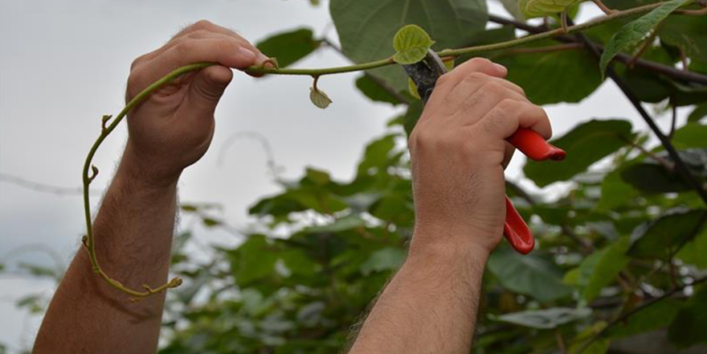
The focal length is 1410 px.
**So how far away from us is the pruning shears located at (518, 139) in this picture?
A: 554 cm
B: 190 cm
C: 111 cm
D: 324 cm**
C

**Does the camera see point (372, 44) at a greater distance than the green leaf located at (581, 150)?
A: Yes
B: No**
B

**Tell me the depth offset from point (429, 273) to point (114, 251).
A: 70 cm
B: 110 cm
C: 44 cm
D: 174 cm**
C

